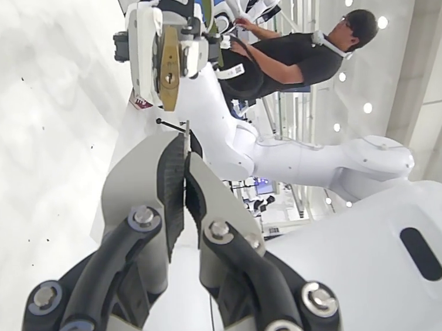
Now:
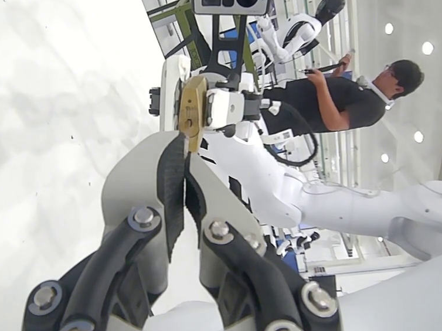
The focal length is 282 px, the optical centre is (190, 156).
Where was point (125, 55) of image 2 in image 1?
[80, 1]
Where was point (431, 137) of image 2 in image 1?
[378, 108]
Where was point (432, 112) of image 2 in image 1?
[382, 84]
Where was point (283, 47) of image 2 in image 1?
[246, 11]
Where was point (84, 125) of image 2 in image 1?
[36, 68]
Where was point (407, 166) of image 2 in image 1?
[356, 135]
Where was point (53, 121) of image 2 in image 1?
[2, 60]
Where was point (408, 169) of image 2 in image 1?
[356, 138]
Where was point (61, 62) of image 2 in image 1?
[9, 0]
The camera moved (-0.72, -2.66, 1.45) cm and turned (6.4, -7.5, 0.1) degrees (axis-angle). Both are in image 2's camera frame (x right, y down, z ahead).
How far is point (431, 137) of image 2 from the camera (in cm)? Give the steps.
Match in image 1: (378, 108)
Lens distortion: too large to triangulate
Estimated depth ≈ 494.3 cm
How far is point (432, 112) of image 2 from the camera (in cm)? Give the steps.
Match in image 1: (382, 84)
Lens distortion: too large to triangulate
Estimated depth ≈ 475.4 cm
